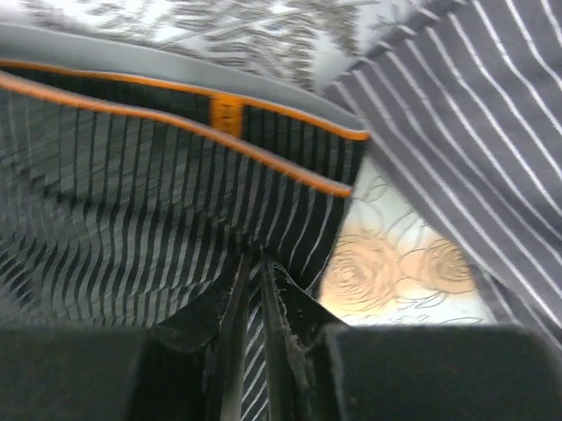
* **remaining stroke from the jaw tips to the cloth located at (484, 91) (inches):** 0.8
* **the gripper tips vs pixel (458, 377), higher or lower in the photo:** higher
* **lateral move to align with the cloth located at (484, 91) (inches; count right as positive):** 2.8
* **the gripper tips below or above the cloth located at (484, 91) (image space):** below
